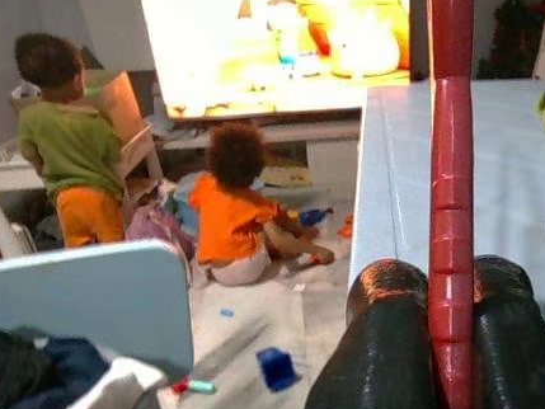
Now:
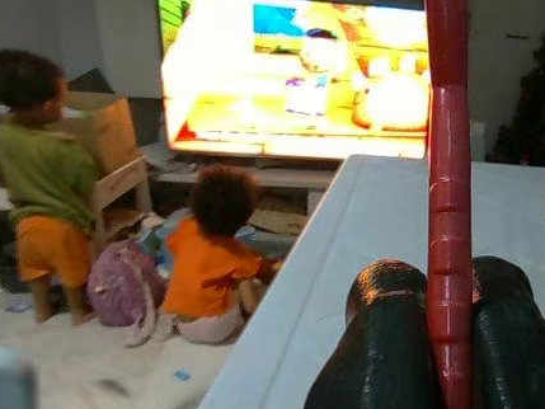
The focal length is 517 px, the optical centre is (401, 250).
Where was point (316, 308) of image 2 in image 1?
[395, 163]
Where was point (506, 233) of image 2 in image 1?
[508, 118]
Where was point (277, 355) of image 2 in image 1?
[384, 183]
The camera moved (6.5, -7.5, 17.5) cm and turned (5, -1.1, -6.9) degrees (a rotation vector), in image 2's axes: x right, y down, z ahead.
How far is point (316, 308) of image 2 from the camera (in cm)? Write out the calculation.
In image 1: (395, 163)
Lens distortion: small
Without the rotation = (395, 163) rotated by (-5, 1.1, 6.9) degrees = (413, 209)
Parallax in y = 209 - 308 = -99 px
Pixels from centre = 209 - 250 = -41 px
Depth = (focal length * move down - pixels from centre * move ahead) / parallax = (517 * (-7.5) - (-41) * 17.5) / (-99) = (-3877.5 - (-717.5)) / (-99) = -3160 / (-99) = 31.9 cm
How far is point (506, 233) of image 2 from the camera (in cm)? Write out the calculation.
In image 1: (508, 118)
Lens distortion: small
Without the rotation = (508, 118) rotated by (-5, 1.1, 6.9) degrees = (529, 179)
Parallax in y = 179 - 233 = -54 px
Pixels from centre = 179 - 250 = -71 px
Depth = (focal length * move down - pixels from centre * move ahead) / parallax = (517 * (-7.5) - (-71) * 17.5) / (-54) = (-3877.5 - (-1242.5)) / (-54) = -2635 / (-54) = 48.8 cm
